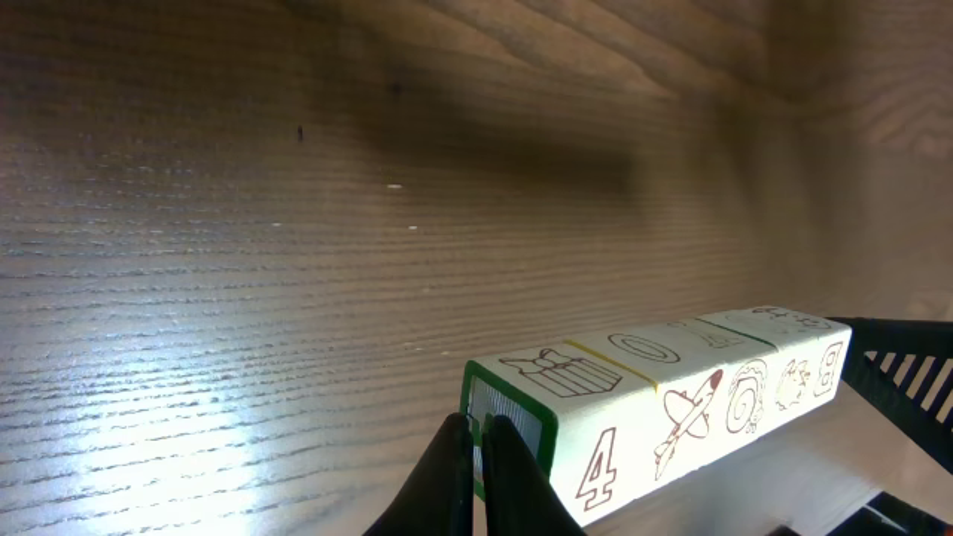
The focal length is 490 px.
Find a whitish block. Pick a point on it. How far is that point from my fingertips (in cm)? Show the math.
Where the fingertips would meet: at (474, 440), depth ≈ 9.5 cm
Whitish block: at (633, 402), depth ≈ 10.7 cm
Ahead = object depth − fingertip depth = 10.7 − 9.5 = 1.2 cm
Right of the fingertips ≈ 3.5 cm
Down from the fingertips ≈ -0.4 cm
Straight-line distance = √(ahead² + right² + down²) = √(1.2² + 3.5² + (-0.4)²) = 3.7 cm
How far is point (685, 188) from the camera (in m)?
0.280
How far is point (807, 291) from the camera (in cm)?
39.6
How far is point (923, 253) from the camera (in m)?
0.511
